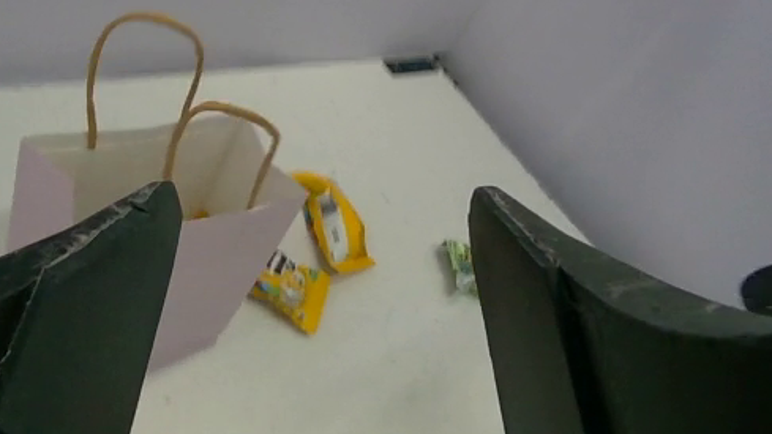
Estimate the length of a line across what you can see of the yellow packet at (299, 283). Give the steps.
Physical size ≈ 4.8 cm
Edges: (281, 312), (309, 268)
Size in pixels = sqrt((309 - 281)^2 + (312 - 268)^2) = 52 px
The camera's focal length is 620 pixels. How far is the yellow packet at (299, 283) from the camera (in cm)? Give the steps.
Distance from the camera = focal length * physical size / size in pixels = 620 * 4.8 / 52 = 57.2 cm
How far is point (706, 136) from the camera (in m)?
0.773
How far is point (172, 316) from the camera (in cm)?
43.1
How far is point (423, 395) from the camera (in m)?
0.580
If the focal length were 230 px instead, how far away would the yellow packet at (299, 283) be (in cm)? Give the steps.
Distance from the camera = focal length * physical size / size in pixels = 230 * 4.8 / 52 = 21.2 cm
